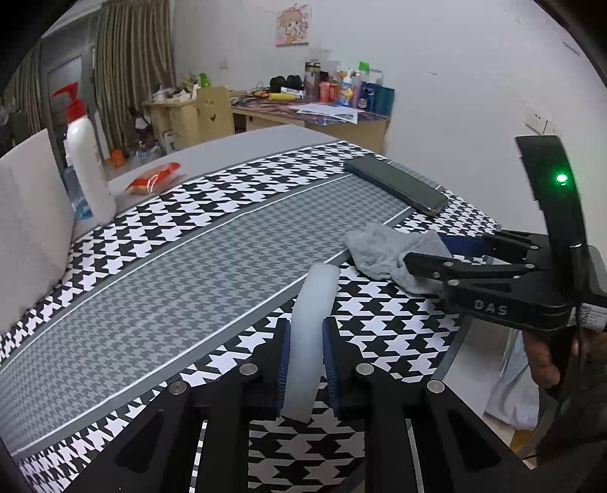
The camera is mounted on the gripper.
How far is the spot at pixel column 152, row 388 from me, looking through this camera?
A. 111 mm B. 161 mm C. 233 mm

A

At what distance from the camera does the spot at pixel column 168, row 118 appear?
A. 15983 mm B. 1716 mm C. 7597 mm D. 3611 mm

B

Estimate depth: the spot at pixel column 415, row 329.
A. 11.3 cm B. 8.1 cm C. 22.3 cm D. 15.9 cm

D

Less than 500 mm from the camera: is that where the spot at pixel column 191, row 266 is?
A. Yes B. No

A

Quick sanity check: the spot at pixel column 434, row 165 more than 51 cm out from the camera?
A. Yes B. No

A

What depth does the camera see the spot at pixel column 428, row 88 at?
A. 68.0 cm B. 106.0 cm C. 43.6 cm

A

